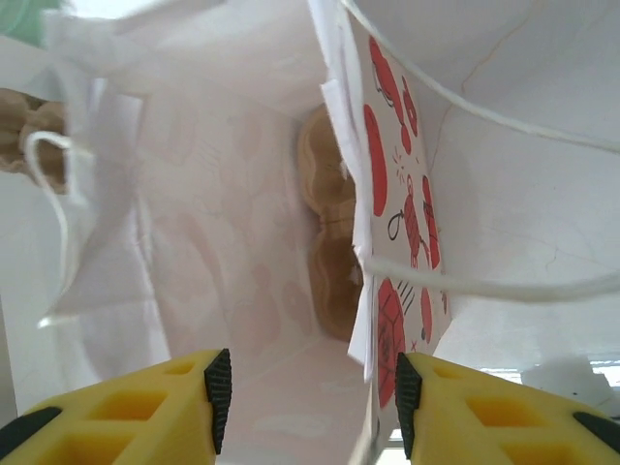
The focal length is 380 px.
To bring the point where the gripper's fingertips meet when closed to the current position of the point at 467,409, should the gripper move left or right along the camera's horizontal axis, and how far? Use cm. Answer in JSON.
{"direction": "right", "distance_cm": 2.7}

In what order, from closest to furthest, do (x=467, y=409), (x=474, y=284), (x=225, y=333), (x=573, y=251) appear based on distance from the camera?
(x=467, y=409)
(x=225, y=333)
(x=573, y=251)
(x=474, y=284)

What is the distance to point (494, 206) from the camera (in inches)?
12.53

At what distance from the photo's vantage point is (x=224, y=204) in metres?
0.275

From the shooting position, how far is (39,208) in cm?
63.4

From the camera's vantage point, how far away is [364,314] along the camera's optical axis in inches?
5.25

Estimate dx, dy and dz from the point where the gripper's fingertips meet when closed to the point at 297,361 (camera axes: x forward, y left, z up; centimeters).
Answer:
(19.9, 0.9, -6.6)

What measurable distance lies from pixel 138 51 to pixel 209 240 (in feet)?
0.388

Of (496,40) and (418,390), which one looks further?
(496,40)

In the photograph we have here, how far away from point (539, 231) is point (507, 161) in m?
0.062

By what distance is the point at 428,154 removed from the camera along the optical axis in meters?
0.342

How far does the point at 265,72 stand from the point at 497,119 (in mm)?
195

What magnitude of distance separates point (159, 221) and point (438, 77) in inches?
10.58

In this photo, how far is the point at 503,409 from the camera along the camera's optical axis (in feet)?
0.232

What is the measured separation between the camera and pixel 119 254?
7.59 inches

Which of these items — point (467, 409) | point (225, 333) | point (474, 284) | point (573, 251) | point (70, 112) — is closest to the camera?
point (467, 409)

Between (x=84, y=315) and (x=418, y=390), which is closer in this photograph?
(x=418, y=390)

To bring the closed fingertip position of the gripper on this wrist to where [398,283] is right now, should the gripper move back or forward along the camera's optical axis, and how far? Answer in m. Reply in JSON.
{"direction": "forward", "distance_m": 0.084}

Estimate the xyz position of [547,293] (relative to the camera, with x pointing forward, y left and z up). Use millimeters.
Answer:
(301, -191, -48)

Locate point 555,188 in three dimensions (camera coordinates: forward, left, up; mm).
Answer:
(298, -195, 35)

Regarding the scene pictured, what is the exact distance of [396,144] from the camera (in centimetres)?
20.8

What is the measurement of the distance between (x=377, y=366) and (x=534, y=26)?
0.315 meters

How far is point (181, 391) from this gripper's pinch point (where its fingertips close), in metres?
0.035

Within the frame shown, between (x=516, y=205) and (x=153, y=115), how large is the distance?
0.920ft

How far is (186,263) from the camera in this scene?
23.4 centimetres

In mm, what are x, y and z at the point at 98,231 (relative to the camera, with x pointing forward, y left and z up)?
(178, 99, 1)

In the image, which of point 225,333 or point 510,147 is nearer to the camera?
point 225,333
